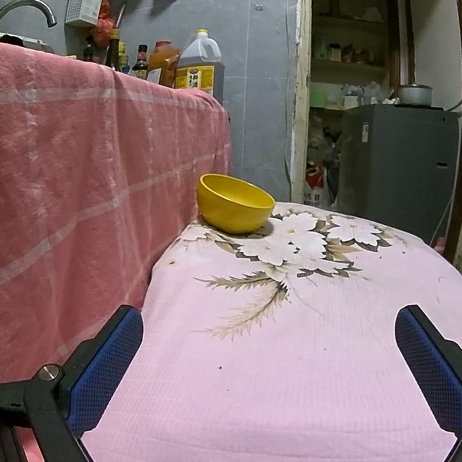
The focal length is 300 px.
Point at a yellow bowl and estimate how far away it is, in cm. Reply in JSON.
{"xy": [235, 209], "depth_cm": 46.6}
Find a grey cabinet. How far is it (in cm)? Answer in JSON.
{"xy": [399, 166], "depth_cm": 130.1}
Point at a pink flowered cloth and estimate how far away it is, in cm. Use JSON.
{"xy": [303, 372], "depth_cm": 22.5}
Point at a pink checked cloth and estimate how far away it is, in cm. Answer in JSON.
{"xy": [19, 196], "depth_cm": 14.5}
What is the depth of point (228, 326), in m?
0.277
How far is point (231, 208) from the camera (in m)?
0.464
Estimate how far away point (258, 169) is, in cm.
96.9
